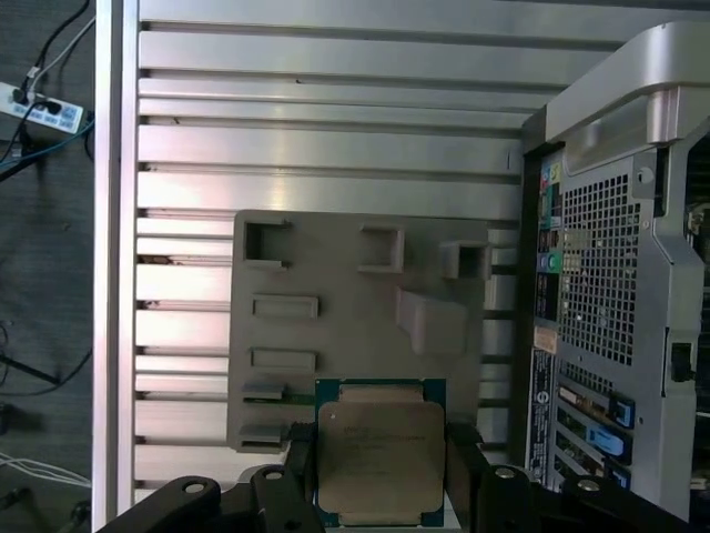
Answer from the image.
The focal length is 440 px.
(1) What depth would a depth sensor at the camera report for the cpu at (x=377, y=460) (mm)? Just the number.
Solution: 142
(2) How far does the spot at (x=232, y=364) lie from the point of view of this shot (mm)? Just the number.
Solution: 374
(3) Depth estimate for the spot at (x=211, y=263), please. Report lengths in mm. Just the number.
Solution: 378
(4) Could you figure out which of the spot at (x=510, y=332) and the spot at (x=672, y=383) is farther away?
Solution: spot at (x=510, y=332)
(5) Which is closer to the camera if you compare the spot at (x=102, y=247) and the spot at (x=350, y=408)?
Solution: spot at (x=350, y=408)
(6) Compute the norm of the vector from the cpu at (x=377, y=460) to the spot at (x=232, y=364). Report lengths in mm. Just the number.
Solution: 258
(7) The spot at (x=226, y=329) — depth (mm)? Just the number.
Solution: 379
